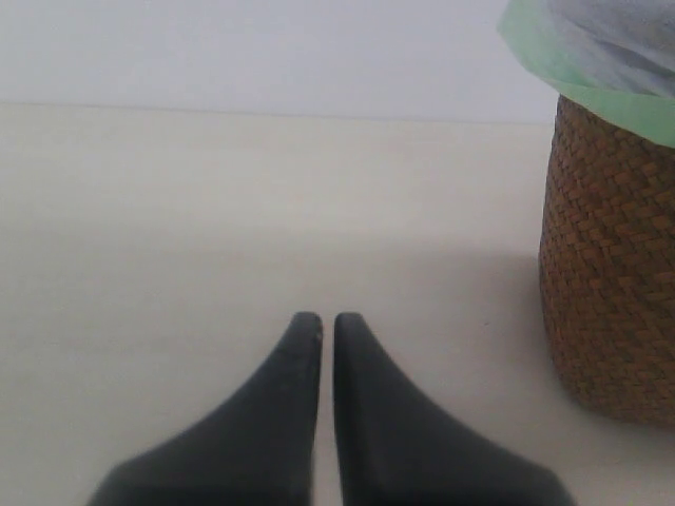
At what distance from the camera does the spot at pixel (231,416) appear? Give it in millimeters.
The spot at pixel (231,416) sits about 75 mm away.
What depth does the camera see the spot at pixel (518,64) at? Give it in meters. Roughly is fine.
Looks like 0.61 m.
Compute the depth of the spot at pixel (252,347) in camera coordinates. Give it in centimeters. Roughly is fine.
35 cm.
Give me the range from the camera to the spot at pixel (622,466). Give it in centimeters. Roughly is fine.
Roughly 28 cm from the viewpoint.
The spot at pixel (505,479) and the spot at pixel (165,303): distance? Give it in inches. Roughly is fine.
Around 14 in, point to point.
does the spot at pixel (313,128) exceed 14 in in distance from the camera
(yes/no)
Yes
